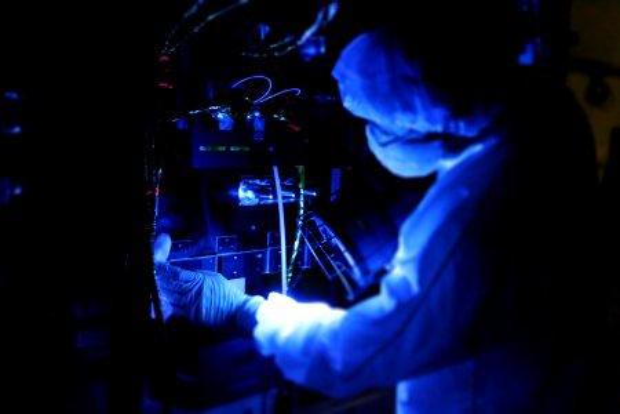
The breadth of the white glove at column 201, row 294 is about 10 cm.
